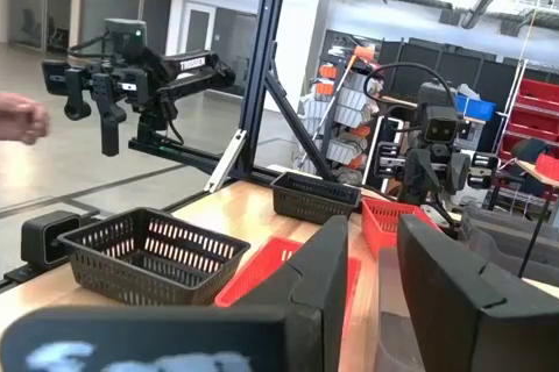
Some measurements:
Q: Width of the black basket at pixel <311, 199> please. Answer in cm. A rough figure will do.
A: 14 cm
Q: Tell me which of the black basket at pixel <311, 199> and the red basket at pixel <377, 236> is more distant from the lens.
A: the black basket
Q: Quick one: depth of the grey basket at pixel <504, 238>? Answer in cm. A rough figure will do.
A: 61 cm
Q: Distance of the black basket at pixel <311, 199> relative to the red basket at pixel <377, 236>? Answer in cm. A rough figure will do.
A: 14 cm
